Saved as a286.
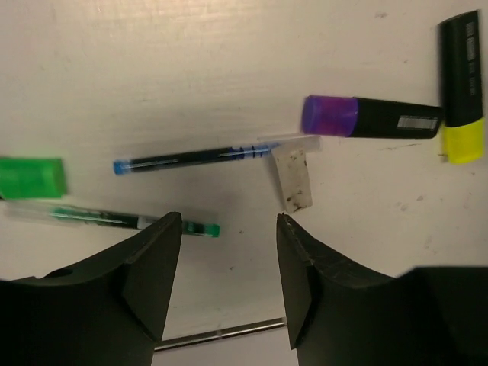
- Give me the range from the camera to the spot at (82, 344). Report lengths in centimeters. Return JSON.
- {"result_cm": 6.2}
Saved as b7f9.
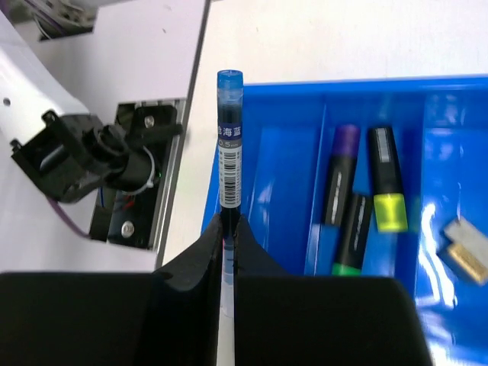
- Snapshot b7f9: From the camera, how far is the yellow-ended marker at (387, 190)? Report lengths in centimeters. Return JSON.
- {"result_cm": 27.9}
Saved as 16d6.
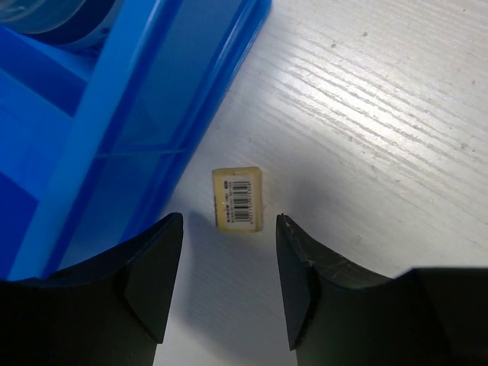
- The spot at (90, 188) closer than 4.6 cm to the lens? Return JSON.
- {"result": false}
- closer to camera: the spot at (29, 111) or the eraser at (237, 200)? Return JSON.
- {"result": "eraser at (237, 200)"}
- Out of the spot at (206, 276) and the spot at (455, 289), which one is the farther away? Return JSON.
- {"result": "spot at (206, 276)"}
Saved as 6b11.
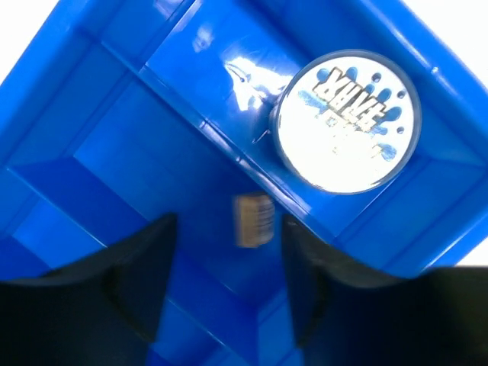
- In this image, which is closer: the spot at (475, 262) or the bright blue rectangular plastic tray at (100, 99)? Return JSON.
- {"result": "bright blue rectangular plastic tray at (100, 99)"}
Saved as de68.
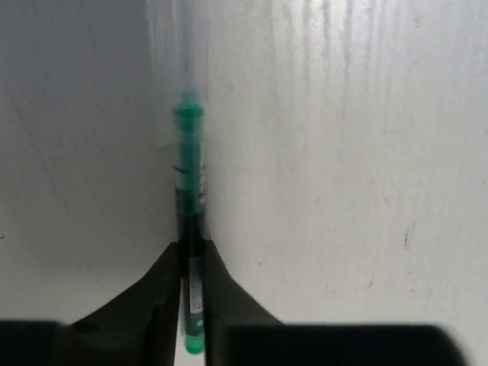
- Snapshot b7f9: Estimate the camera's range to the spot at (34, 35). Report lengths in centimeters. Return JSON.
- {"result_cm": 59.2}
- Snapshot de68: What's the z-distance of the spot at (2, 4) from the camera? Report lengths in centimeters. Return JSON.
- {"result_cm": 9.5}
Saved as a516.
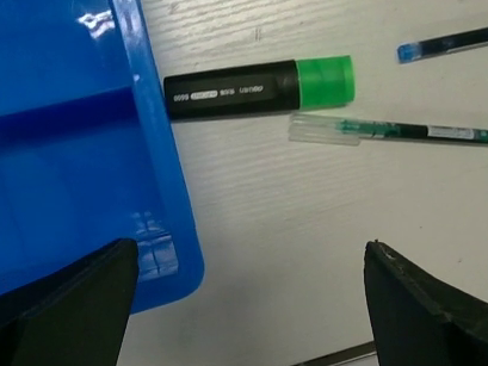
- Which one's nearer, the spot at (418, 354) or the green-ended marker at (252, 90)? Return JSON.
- {"result": "spot at (418, 354)"}
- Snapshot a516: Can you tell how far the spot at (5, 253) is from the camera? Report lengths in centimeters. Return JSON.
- {"result_cm": 26.6}
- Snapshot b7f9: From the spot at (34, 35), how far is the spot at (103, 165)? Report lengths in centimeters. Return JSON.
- {"result_cm": 50.6}
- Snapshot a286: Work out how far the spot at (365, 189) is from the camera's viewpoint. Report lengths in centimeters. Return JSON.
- {"result_cm": 24.2}
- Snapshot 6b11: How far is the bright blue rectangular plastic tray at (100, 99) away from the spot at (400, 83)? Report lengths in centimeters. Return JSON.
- {"result_cm": 16.5}
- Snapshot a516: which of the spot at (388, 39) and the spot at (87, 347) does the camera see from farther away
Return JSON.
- {"result": "spot at (388, 39)"}
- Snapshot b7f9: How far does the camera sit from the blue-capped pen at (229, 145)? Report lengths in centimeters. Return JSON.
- {"result_cm": 11.5}
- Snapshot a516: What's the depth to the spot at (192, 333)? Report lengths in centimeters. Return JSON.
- {"result_cm": 28.6}
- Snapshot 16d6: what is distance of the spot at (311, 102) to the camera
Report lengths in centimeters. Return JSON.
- {"result_cm": 14.5}
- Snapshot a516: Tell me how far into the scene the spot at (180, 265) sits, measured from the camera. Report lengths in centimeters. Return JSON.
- {"result_cm": 19.4}
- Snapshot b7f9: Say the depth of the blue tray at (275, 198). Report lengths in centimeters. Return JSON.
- {"result_cm": 33.6}
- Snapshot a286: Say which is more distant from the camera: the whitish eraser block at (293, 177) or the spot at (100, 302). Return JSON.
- {"result": "whitish eraser block at (293, 177)"}
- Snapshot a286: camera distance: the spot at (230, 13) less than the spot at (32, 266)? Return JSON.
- {"result": true}
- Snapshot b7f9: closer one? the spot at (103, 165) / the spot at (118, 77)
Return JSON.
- {"result": "spot at (103, 165)"}
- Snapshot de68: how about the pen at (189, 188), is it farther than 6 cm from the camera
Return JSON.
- {"result": true}
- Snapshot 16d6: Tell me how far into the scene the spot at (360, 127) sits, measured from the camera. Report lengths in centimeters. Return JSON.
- {"result_cm": 14.1}
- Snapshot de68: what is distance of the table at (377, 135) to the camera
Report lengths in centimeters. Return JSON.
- {"result_cm": 12.5}
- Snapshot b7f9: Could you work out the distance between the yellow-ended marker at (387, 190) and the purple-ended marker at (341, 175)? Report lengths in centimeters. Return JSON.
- {"result_cm": 4.4}
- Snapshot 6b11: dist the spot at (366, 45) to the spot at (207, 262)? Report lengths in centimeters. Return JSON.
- {"result_cm": 17.1}
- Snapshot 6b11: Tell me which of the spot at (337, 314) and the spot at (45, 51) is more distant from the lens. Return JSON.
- {"result": "spot at (45, 51)"}
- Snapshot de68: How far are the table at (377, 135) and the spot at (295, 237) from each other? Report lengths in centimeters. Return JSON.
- {"result_cm": 4.4}
